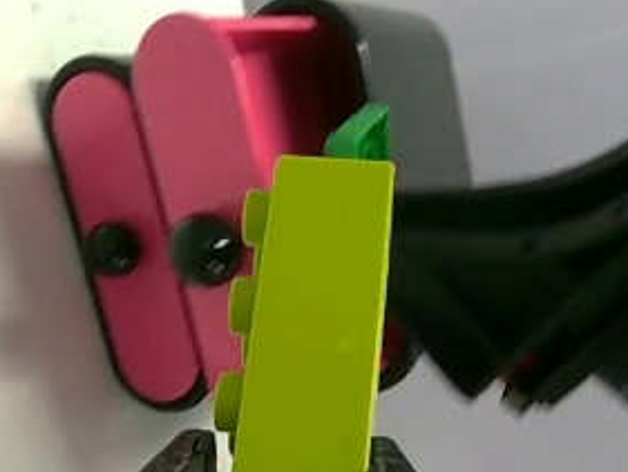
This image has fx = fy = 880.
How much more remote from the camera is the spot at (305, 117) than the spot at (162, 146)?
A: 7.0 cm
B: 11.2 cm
A
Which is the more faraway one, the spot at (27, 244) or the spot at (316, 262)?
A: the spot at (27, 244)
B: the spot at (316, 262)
A
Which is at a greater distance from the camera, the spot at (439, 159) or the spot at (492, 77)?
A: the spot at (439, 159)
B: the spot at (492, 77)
B
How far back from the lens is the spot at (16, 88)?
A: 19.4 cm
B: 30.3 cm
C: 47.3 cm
C
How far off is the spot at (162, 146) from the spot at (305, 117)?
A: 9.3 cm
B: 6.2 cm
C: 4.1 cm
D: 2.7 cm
A
